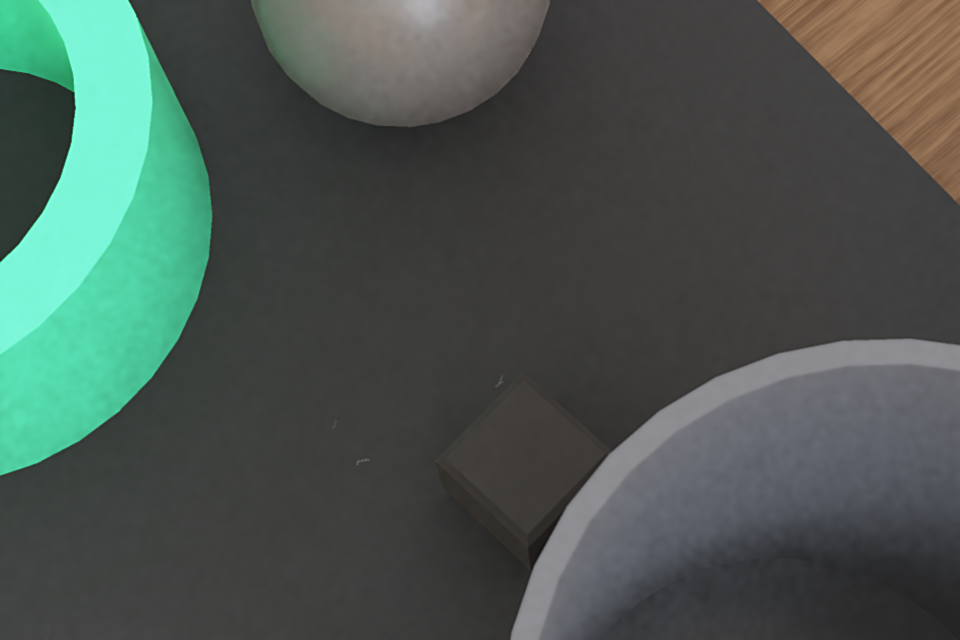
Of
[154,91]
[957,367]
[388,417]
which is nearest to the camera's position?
[957,367]

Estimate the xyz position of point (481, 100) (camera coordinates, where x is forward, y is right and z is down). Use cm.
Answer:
(29.8, 0.0, -4.1)

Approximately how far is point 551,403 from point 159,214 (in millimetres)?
76

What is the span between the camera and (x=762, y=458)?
0.703 ft

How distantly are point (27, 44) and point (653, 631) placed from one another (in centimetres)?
16.6

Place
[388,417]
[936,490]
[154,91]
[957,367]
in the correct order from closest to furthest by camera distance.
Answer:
1. [957,367]
2. [936,490]
3. [154,91]
4. [388,417]

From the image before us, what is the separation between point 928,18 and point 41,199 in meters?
0.184

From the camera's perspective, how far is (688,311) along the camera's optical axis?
0.996ft

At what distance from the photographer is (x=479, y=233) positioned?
0.312 meters

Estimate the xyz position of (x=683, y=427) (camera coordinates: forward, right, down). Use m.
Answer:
(0.179, 0.023, 0.012)

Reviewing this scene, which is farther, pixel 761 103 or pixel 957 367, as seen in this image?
pixel 761 103

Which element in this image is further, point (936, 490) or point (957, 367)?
point (936, 490)

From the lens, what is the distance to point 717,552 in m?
0.271

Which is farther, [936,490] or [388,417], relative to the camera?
[388,417]

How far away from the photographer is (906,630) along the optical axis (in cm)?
27.7

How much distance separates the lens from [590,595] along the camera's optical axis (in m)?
0.223

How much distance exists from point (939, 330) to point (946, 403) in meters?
0.113

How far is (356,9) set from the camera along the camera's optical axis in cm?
27.4

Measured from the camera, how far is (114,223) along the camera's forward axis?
10.37 inches

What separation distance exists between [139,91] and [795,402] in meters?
0.135

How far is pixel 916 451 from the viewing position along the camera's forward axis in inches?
8.30

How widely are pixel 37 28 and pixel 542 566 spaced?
0.177 meters

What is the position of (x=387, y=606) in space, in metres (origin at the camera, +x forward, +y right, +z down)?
(0.287, -0.017, 0.052)
